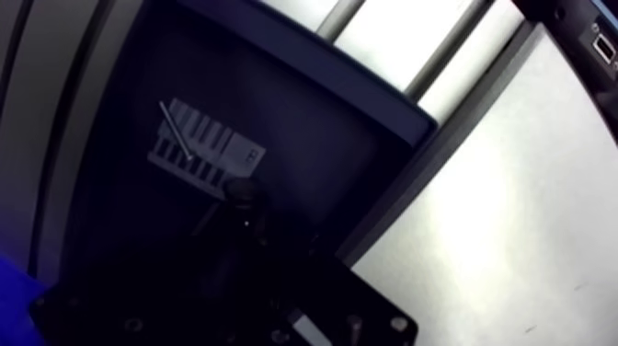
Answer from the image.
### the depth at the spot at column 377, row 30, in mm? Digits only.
147

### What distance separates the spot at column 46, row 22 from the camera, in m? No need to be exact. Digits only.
0.13

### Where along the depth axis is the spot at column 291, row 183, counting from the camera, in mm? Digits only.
172

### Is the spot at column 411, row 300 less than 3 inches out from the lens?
No.

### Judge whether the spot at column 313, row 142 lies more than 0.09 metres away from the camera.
Yes.

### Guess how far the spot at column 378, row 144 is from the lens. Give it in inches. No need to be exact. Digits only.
6

